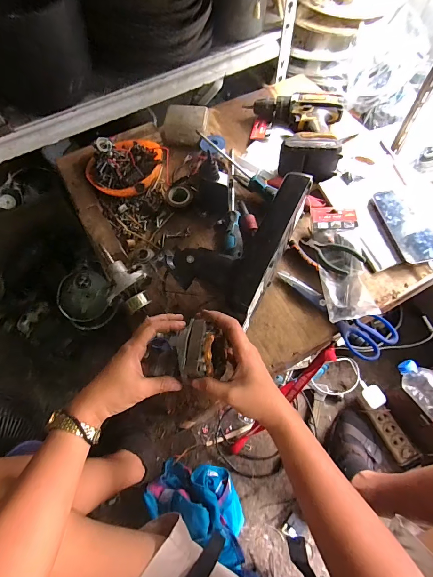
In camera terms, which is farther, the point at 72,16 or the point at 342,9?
the point at 342,9

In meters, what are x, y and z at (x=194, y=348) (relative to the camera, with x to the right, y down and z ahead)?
(-0.028, 0.075, 0.388)

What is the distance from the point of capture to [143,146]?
640mm

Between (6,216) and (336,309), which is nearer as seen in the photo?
(336,309)

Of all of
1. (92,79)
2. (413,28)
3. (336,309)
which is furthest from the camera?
(413,28)

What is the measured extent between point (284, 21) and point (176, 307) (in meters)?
0.699

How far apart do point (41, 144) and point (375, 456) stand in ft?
3.191

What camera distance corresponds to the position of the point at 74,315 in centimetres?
68.3

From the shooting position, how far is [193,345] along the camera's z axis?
0.392 metres

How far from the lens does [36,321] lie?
746 mm

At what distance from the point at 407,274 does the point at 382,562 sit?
1.370 feet

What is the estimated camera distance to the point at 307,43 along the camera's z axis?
0.843m

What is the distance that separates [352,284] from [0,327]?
907 millimetres

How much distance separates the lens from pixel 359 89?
2.643ft

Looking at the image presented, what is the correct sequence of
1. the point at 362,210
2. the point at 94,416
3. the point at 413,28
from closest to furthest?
the point at 94,416
the point at 362,210
the point at 413,28

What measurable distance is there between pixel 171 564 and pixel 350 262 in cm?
50.3

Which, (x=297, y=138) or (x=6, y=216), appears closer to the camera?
(x=297, y=138)

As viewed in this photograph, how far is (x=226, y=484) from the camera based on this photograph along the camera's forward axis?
2.222 feet

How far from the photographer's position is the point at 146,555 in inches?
15.03

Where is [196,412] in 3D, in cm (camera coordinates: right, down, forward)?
(-3.0, 18.4, 46.3)

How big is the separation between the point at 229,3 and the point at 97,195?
19.74 inches

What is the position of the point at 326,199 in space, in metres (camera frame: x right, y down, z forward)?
(0.214, -0.174, 0.604)

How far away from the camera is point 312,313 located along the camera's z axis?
20.55 inches
